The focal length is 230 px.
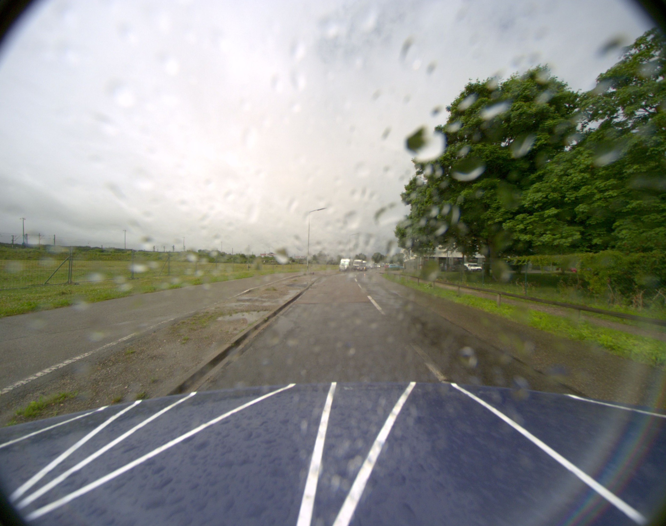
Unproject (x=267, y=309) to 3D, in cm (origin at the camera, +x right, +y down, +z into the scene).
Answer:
(-234, 156, 824)

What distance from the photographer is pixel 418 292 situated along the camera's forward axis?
43.4ft

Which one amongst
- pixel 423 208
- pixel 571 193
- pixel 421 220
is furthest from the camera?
pixel 421 220

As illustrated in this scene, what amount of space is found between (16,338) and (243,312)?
14.8ft

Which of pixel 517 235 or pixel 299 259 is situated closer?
pixel 517 235

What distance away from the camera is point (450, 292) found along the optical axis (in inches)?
465

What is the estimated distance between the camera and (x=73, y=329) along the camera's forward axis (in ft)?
17.1

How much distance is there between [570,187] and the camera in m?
10.3

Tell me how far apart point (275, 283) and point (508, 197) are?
16121 millimetres

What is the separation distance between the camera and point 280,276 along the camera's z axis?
23737 millimetres

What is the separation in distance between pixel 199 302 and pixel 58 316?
11.6 feet

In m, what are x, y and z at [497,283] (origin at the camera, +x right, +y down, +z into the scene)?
(12.77, 1.40, 18.33)

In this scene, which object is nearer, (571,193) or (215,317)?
(215,317)

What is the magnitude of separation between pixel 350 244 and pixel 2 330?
53732 millimetres

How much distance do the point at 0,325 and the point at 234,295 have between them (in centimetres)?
662

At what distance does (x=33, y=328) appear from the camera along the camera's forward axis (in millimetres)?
5065

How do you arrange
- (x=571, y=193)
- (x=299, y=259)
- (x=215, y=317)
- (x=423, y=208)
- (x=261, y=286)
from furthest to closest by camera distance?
(x=299, y=259) → (x=423, y=208) → (x=261, y=286) → (x=571, y=193) → (x=215, y=317)

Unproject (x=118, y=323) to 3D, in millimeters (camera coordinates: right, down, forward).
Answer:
(-5347, 1424, 5793)

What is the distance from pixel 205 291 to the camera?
11.8 metres

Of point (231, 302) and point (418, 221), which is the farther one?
point (418, 221)

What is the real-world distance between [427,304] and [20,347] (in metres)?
10.5

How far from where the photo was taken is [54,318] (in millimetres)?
5962

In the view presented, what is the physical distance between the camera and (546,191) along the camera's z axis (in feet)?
35.5
